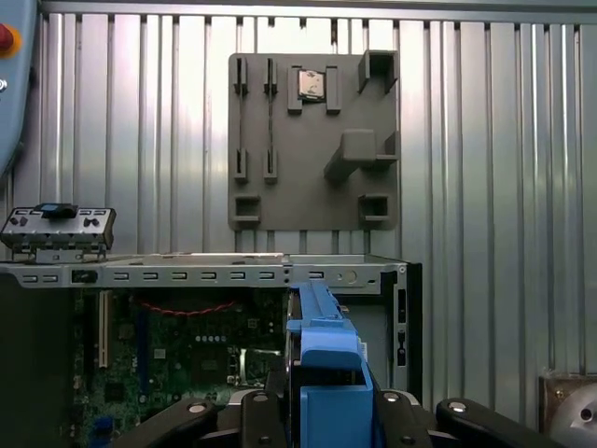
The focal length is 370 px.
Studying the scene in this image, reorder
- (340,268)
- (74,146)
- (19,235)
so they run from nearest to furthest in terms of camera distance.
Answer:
(340,268) → (19,235) → (74,146)

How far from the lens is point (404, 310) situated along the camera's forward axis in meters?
0.29

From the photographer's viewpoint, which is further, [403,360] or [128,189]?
[128,189]

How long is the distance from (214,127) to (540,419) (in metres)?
0.55

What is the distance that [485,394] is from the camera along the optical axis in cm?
46.2

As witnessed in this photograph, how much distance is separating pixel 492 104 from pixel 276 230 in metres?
0.32

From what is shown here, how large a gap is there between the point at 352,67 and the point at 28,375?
0.48m

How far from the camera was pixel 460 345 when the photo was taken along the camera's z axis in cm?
46.3

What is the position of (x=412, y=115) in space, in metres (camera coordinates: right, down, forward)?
(0.146, -0.145, 0.469)

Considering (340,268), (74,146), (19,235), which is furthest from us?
(74,146)

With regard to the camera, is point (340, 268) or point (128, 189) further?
point (128, 189)

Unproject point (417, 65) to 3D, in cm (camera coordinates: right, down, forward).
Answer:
(15.3, -21.0, 47.1)

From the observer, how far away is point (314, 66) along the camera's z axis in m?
0.45

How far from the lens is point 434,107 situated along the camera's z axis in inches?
18.54

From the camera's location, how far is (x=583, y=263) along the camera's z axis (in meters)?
0.47

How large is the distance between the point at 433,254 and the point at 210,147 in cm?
31.0

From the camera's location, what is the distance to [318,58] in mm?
456

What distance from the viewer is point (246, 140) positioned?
1.480 ft

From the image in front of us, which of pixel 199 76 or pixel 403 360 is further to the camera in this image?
pixel 199 76

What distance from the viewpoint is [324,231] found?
458 mm

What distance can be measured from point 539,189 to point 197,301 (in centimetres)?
44.5

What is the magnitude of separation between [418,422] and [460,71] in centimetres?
49.0

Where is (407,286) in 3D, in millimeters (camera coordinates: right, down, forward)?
(86, 45, 291)
